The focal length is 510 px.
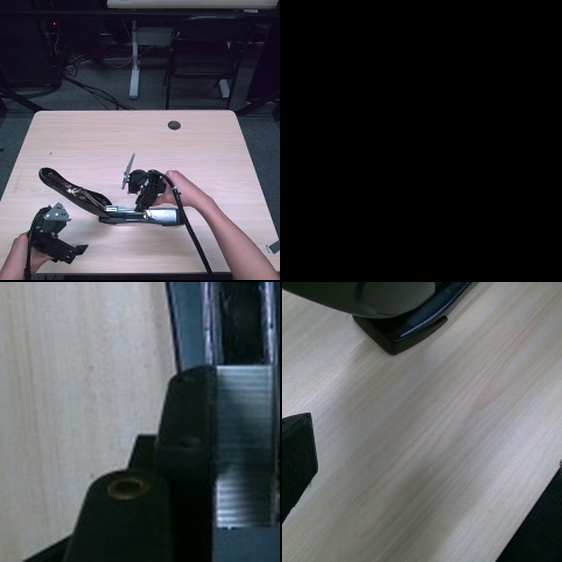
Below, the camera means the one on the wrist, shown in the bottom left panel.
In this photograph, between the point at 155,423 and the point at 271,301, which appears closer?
the point at 271,301

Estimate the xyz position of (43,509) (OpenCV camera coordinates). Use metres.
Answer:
(-0.031, 0.029, 0.178)

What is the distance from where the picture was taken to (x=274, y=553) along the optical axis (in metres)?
0.144

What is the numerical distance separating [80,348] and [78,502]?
0.051 m

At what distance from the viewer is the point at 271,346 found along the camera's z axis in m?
0.098

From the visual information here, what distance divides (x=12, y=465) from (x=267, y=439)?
0.107 m

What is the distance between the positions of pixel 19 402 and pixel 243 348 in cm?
9.7

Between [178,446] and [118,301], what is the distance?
100 mm

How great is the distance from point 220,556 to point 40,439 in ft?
0.231

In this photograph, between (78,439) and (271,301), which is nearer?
(271,301)

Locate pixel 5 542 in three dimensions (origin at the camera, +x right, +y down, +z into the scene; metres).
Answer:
(-0.044, 0.040, 0.183)

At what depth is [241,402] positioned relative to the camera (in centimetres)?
9.6

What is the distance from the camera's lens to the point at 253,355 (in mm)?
100

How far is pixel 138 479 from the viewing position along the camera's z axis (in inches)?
2.92

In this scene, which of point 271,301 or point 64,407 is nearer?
point 271,301

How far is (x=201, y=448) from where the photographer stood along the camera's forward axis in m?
0.074

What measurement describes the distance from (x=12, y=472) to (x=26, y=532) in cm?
2.1

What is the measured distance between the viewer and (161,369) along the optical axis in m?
0.163

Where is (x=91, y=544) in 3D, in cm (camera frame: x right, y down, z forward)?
(-0.5, 1.4, 6.2)

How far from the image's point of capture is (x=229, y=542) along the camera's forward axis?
5.78 inches

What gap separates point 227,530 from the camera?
0.481 feet
